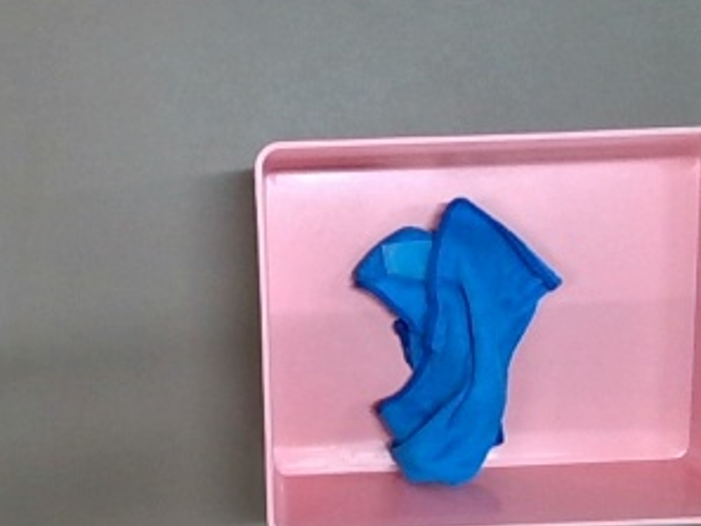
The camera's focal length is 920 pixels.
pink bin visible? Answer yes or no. yes
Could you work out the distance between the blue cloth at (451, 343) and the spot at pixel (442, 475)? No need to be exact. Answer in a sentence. distance from the blue cloth at (451, 343) to the spot at pixel (442, 475) is roughly 9 cm
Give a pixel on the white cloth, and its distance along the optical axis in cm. I don't see the white cloth anywhere in the frame.
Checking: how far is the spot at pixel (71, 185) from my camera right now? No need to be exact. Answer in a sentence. The spot at pixel (71, 185) has a depth from the camera of 61 cm.
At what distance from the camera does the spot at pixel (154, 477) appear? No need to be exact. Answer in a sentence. Looking through the camera, the spot at pixel (154, 477) is about 63 cm away.
